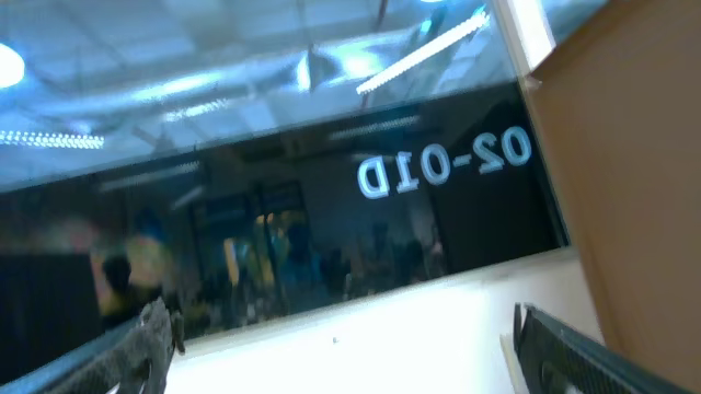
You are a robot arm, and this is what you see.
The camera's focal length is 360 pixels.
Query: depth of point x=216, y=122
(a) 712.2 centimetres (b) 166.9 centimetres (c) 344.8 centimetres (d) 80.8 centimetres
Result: d
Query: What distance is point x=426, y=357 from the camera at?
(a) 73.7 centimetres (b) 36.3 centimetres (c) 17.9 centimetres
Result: a
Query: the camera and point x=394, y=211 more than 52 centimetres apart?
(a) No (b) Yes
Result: b
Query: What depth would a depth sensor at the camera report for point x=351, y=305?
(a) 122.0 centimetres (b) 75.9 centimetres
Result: b
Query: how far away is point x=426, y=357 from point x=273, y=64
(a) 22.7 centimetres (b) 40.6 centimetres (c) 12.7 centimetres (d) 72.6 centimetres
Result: d
